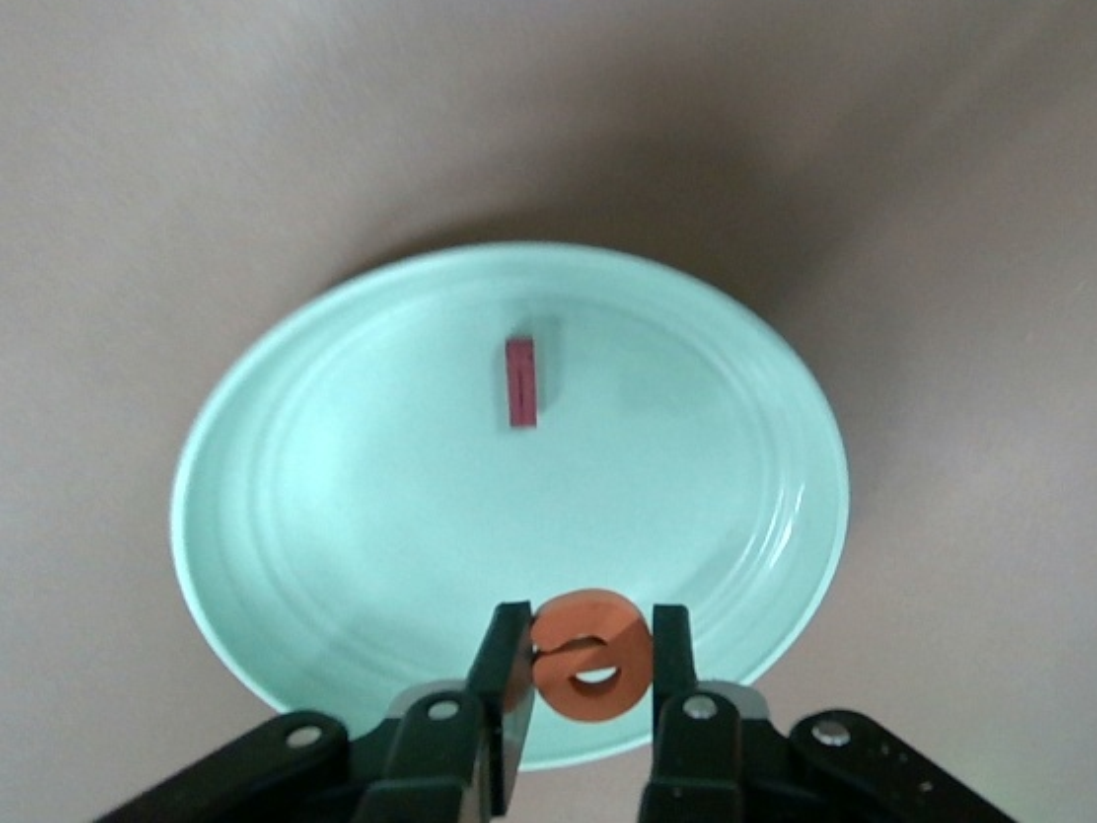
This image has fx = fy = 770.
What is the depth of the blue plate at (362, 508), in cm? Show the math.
Physical size: about 18.7 cm
Edges: (171, 522), (836, 434)
Size in pixels = sqrt((836 - 171)^2 + (522 - 434)^2) = 671 px
Distance = focal length * physical size / size in pixels = 770 * 18.7 / 671 = 21.5 cm
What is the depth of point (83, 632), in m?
0.247
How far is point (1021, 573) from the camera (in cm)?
30.2
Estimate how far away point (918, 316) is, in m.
0.241
